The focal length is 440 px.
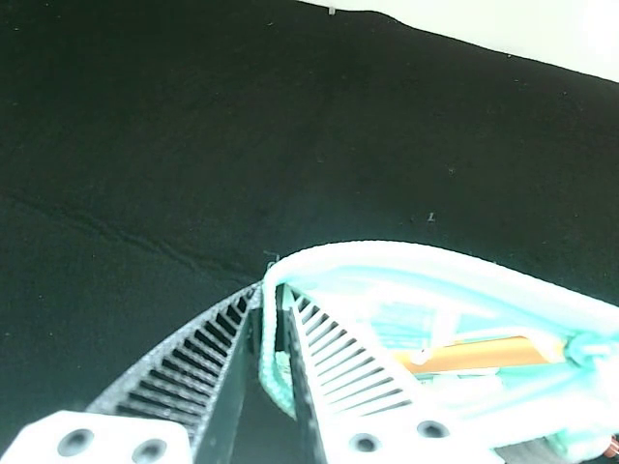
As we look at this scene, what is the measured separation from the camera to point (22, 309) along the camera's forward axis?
29.1 centimetres

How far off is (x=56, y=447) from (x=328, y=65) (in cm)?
33.5

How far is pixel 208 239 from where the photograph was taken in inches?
12.05

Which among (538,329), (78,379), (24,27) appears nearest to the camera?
(538,329)

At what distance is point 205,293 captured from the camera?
29.4cm

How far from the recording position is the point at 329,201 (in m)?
0.314

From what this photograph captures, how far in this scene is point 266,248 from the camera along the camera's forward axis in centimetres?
30.3

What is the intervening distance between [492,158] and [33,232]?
33.3 centimetres

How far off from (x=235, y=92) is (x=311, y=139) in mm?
74

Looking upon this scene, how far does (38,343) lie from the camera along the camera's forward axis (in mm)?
285

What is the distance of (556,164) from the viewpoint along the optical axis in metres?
0.318

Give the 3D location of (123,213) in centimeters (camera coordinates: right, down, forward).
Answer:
(-13.2, -1.7, 31.3)

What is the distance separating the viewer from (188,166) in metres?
0.324

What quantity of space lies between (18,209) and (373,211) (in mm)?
254

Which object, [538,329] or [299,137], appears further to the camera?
[299,137]

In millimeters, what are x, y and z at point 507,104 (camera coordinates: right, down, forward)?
(152, -101, 335)

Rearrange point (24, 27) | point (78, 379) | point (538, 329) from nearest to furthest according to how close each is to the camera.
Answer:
point (538, 329), point (78, 379), point (24, 27)

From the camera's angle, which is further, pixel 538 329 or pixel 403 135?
pixel 403 135

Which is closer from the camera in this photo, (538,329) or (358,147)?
(538,329)

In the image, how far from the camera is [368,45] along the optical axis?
0.355 metres

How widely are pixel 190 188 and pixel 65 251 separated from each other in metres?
0.095

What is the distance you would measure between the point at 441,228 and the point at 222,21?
0.246 m

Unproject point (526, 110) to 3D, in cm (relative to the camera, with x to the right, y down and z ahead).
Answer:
(16.5, -9.6, 33.3)
